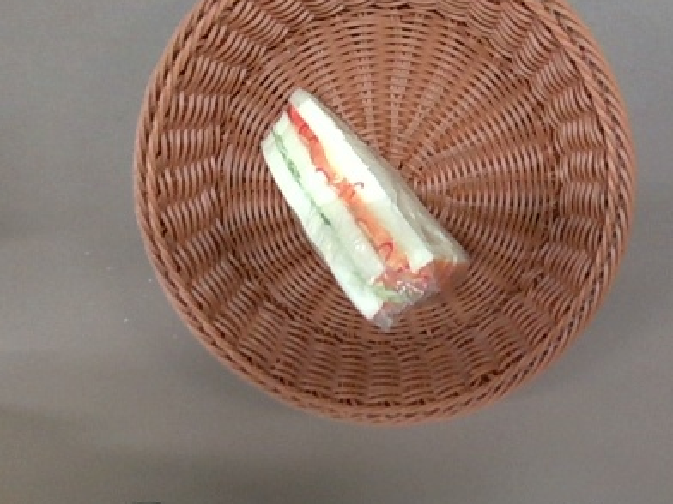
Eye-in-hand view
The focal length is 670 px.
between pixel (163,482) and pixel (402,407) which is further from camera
Pixel (163,482)

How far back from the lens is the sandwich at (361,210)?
About 34.8 centimetres

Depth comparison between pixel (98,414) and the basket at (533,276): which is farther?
Pixel (98,414)

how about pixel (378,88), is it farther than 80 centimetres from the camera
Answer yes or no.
No

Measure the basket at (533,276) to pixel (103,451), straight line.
About 34.8 centimetres

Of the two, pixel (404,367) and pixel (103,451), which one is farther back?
Pixel (103,451)

